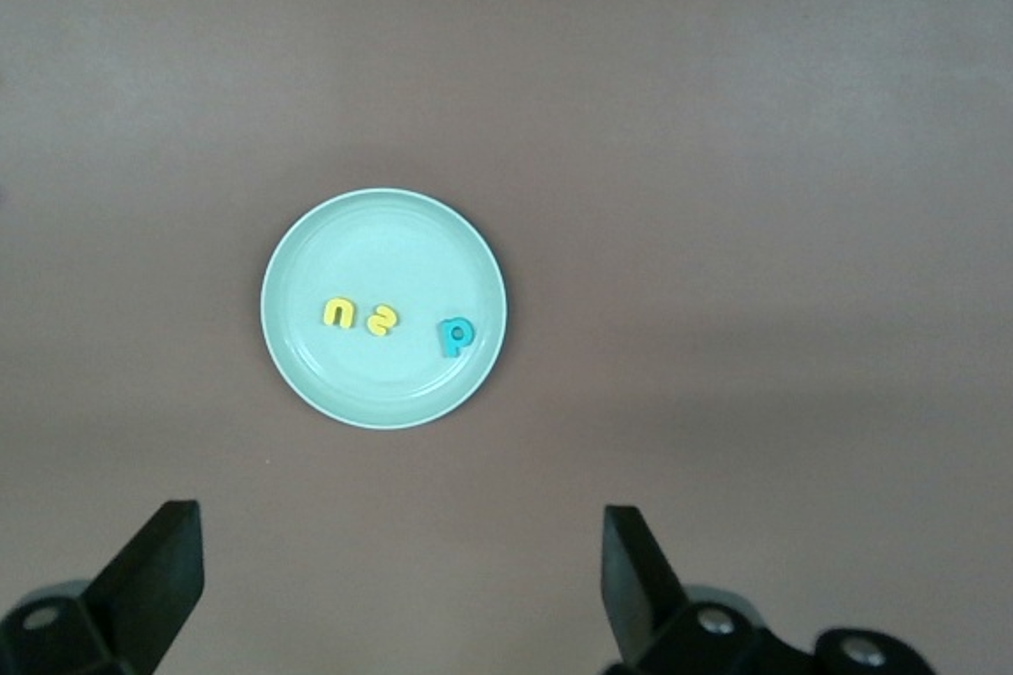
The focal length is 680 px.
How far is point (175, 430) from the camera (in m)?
0.596
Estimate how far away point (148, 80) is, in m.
0.550
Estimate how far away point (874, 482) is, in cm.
60.0
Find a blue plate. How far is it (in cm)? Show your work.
Position in the image: (384, 304)
Endpoints: (261, 308), (506, 308)
Size in the image = 506 - 261 = 245 px
True size ≈ 19.9 cm
Depth = focal length * true size / size in the image = 680 * 19.9 / 245 = 55.2 cm
